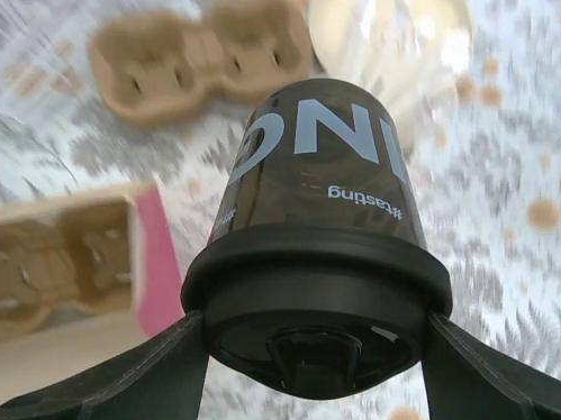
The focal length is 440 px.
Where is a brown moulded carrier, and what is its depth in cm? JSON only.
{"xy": [160, 63], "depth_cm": 46.2}
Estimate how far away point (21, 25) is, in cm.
48.2
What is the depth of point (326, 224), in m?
0.129
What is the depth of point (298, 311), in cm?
12.1
